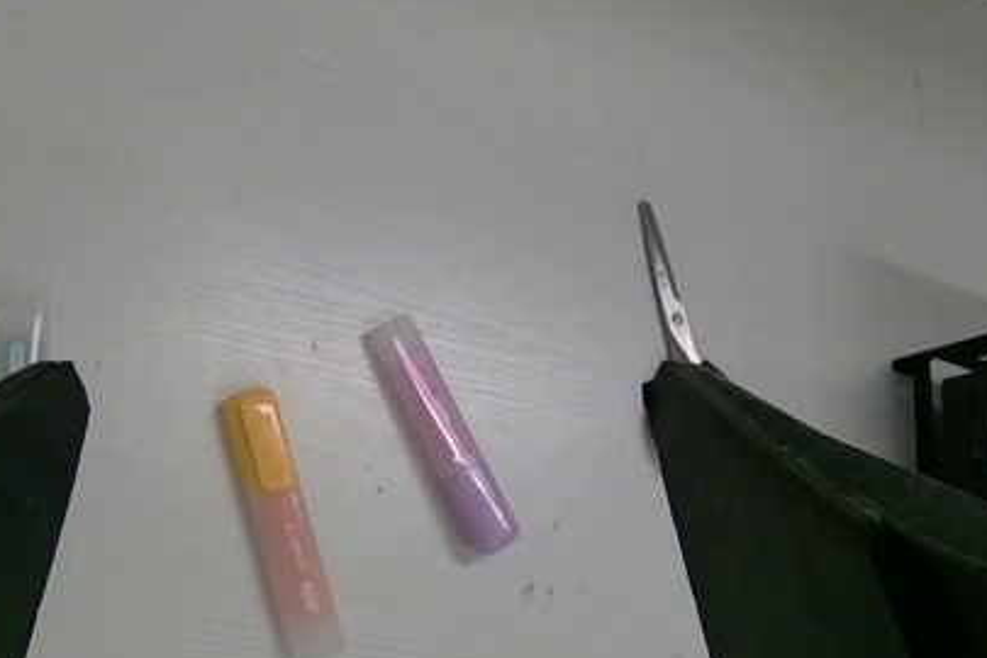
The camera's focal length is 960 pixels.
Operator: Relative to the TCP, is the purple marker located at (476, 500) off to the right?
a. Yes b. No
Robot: a
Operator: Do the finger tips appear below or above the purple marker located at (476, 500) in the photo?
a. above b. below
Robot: a
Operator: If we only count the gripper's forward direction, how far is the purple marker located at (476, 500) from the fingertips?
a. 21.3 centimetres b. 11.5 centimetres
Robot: b
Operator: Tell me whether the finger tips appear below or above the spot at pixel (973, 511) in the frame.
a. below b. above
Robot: b
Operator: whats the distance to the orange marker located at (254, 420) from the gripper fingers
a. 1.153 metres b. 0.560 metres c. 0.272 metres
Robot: c
